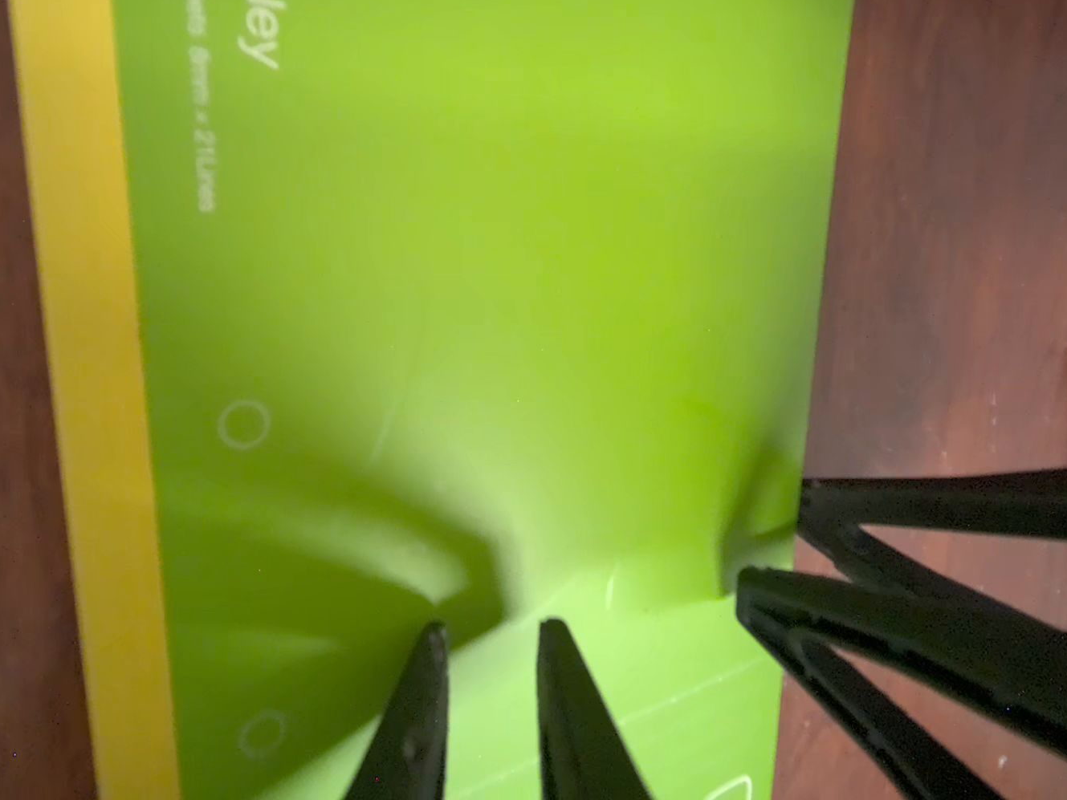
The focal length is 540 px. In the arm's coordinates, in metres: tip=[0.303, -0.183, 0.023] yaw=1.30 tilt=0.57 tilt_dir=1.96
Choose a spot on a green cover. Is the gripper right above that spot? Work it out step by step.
Green cover: pixel (490, 213)
Spot straight below the gripper: (478, 603)
Offset right in the picture ~ 0.002 m
Offset up in the picture ~ 0.069 m
Picture right, in the arm's axes = (cos(yaw), sin(yaw)) = (cos(1.30), sin(1.30)) = (0.267, 0.964)
Picture up, in the arm's axes = (-sin(yaw), cos(yaw)) = (-0.964, 0.267)
Move = offset right * picture right + offset up * picture up = 0.002 * (0.267, 0.964) + 0.069 * (-0.964, 0.267) = (-0.066, 0.020) m
Target = tip + move = (0.303, -0.183) + (-0.066, 0.020) = (0.237, -0.163) m
Length of the move = sqrt((-0.066)**2 + 0.020**2) = 0.069 m
Lined up (within 0.02 m)? 0.069 >= 0.02, so no
